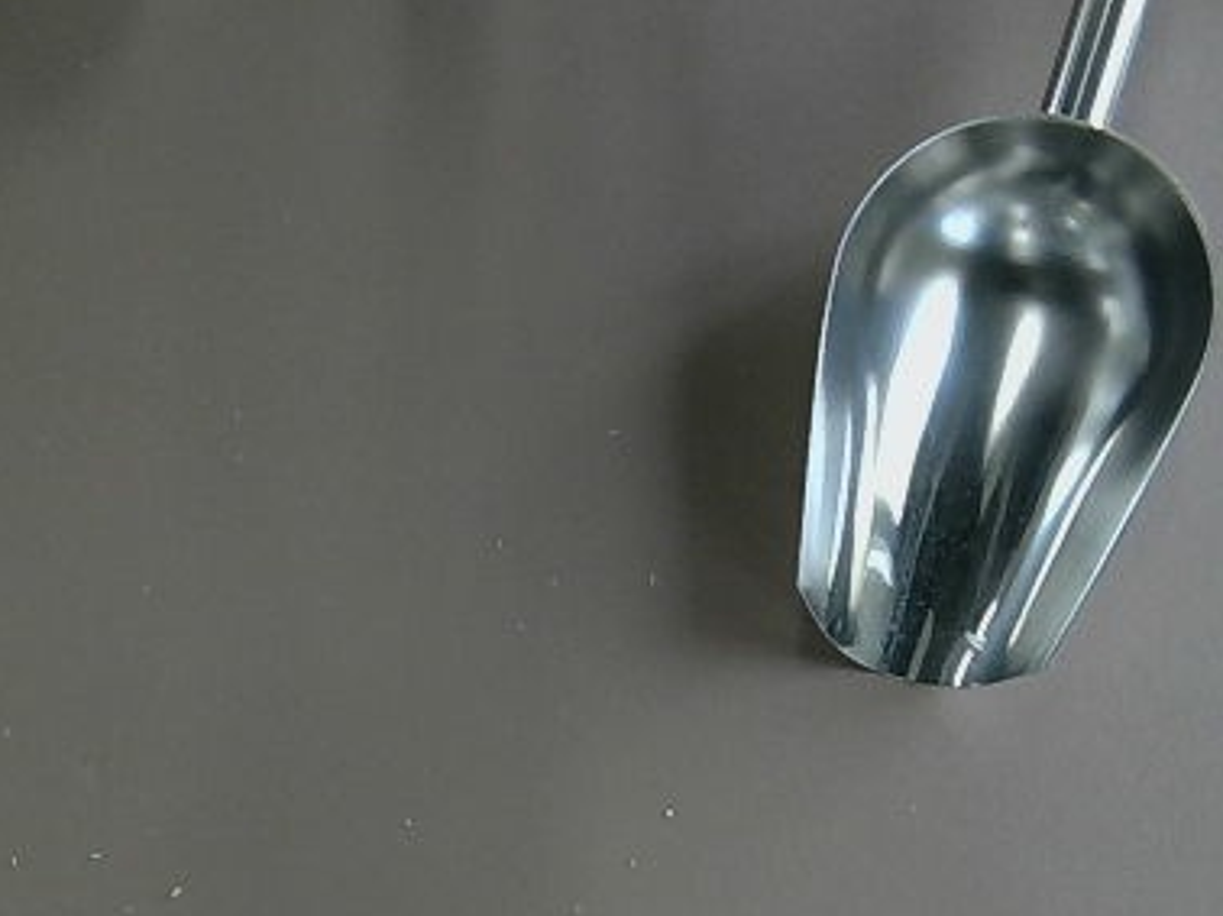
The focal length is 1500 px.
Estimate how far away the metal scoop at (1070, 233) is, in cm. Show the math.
True size ≈ 8.7 cm
Opposite edges: (860, 203), (1206, 253)
Size in the image = sqrt((1206 - 860)^2 + (253 - 203)^2) = 350 px
Depth = focal length * true size / size in the image = 1500 * 8.7 / 350 = 37.3 cm
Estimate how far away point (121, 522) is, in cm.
41.6
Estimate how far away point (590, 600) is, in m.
0.41
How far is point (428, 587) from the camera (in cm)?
41.2
